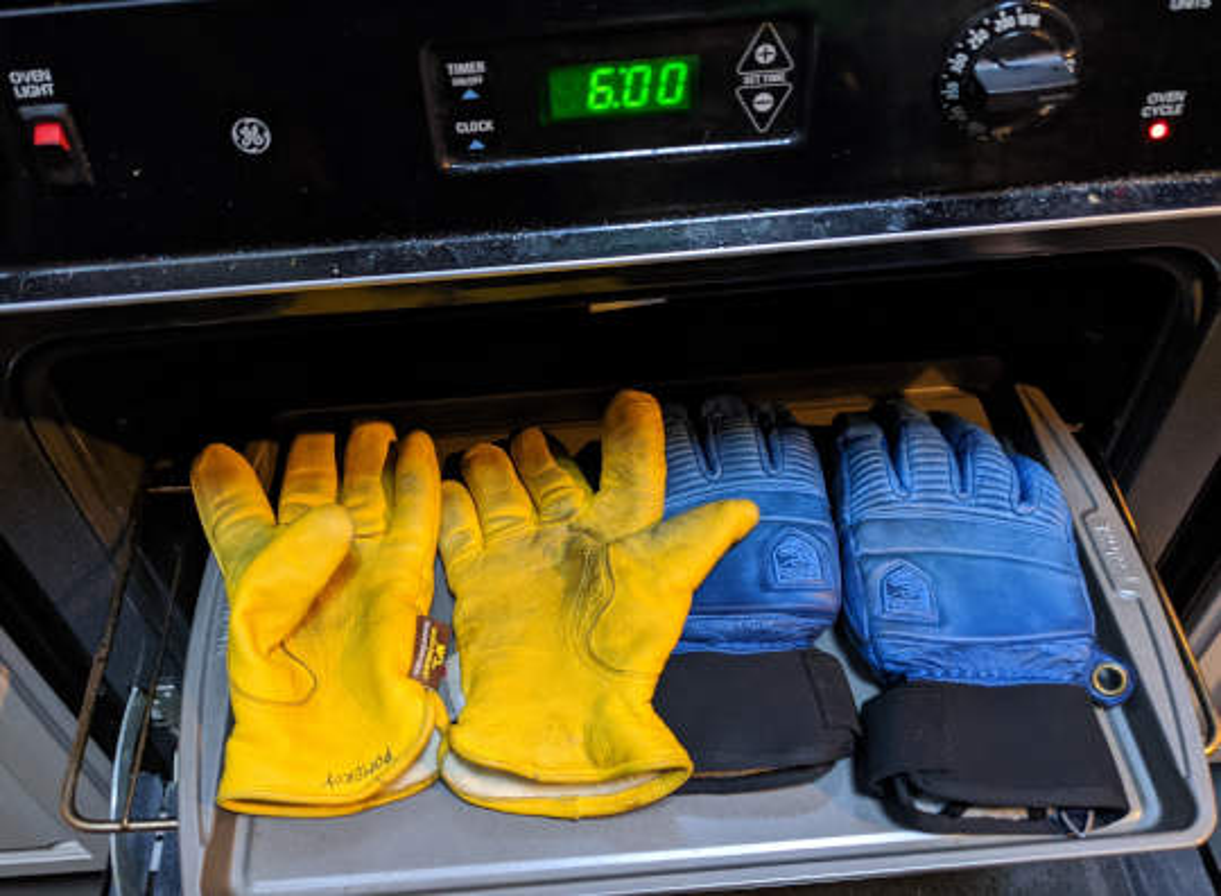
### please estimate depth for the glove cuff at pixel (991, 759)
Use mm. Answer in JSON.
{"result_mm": 778}

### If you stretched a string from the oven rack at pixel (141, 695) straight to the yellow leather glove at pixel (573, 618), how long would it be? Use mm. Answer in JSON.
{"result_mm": 274}

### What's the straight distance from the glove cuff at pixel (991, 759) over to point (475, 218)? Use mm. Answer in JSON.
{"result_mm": 378}

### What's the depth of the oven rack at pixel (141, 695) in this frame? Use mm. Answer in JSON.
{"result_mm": 905}

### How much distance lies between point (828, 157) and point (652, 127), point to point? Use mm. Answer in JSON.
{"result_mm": 85}

